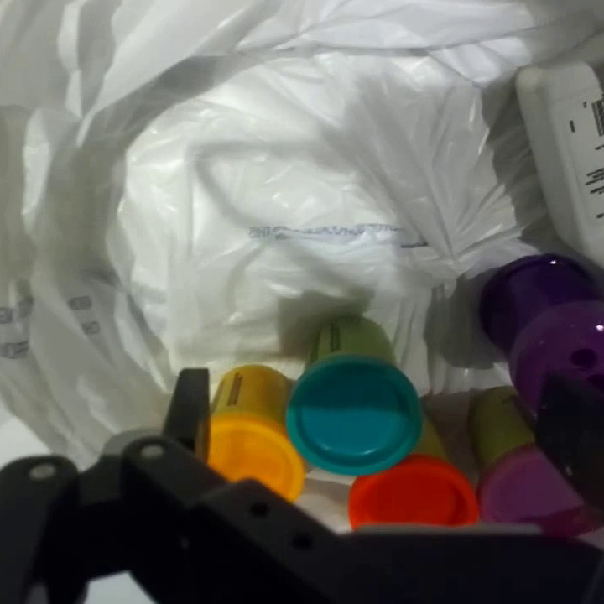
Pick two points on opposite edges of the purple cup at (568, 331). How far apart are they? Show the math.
Actual size ≈ 4.2 cm
Edges: (515, 386), (602, 298)
Apparent size = √((602 − 515)² + (386 − 298)²) = 124 px
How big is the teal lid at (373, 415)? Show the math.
Actual size ≈ 4.8 cm
Edges: (286, 415), (421, 415)
Apparent size = 421 − 286 = 135 px
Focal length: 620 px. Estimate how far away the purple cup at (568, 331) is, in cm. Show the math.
Depth = focal length × actual size ÷ apparent size = 620 × 4.2 ÷ 124 = 21.0 cm
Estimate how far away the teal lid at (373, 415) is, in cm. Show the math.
Depth = focal length × actual size ÷ apparent size = 620 × 4.8 ÷ 135 = 22.0 cm
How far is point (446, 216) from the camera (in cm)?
24.0
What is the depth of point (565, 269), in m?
0.243
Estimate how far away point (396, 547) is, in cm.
9.2
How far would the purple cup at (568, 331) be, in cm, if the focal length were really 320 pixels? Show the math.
Depth = focal length × actual size ÷ apparent size = 320 × 4.2 ÷ 124 = 10.8 cm
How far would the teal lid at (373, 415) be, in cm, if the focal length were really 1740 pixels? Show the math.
Depth = focal length × actual size ÷ apparent size = 1740 × 4.8 ÷ 135 = 61.9 cm
